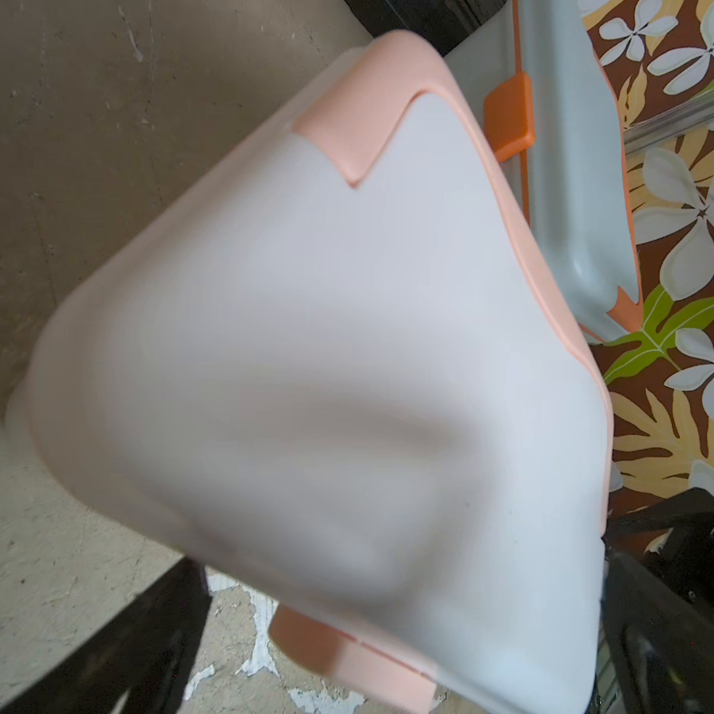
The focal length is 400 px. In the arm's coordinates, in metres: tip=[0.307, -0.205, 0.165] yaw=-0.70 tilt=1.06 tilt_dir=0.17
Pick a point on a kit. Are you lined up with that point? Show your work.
Kit: pixel (332, 372)
Spot straight below the gripper: (168, 523)
Error right in the image ≈ -0.028 m (measured in the arm's xy plane; from this camera angle, the point appears right of the landing spot)
Error up in the image ≈ 0.042 m
Image right, in the arm's axes = (cos(yaw), sin(yaw)) = (cos(-0.70), sin(-0.70)) = (0.765, -0.644)
Image up, in the arm's axes = (-sin(yaw), cos(yaw)) = (0.644, 0.765)
Move = error right * image right + error up * image up = -0.028 * (0.765, -0.644) + 0.042 * (0.644, 0.765) = (0.006, 0.050) m
Goal = tip + move = (0.307, -0.205) + (0.006, 0.050) = (0.313, -0.155) m
Distance to move = sqrt(0.006^2 + 0.050^2) = 0.050 m
Lined up (within 0.02 m)? 0.050 >= 0.02, so no
